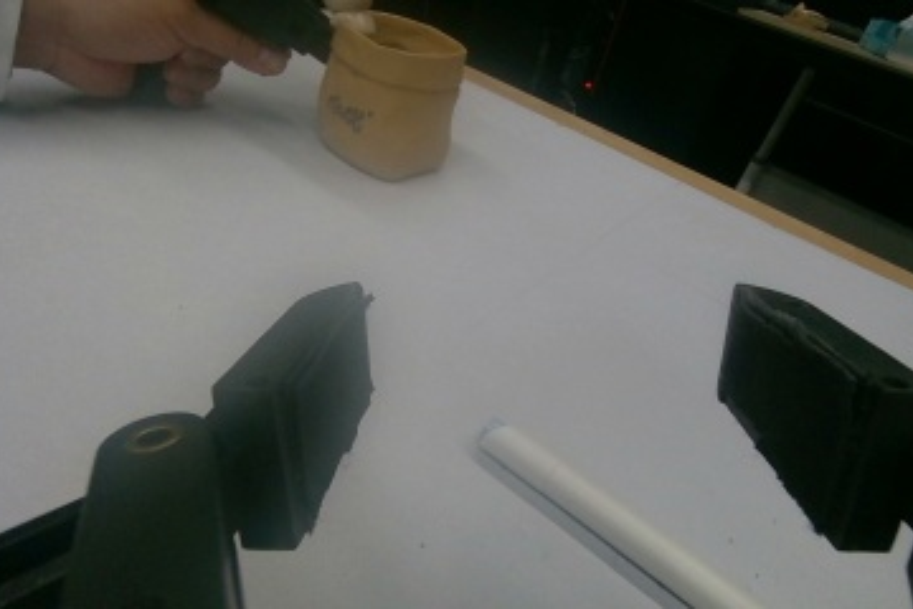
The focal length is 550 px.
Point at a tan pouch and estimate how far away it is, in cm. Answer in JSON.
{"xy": [396, 69], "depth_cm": 29.2}
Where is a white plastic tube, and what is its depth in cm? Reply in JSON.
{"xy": [637, 541], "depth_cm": 17.5}
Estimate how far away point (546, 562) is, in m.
0.169
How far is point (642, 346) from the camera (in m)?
0.267
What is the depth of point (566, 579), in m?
0.166
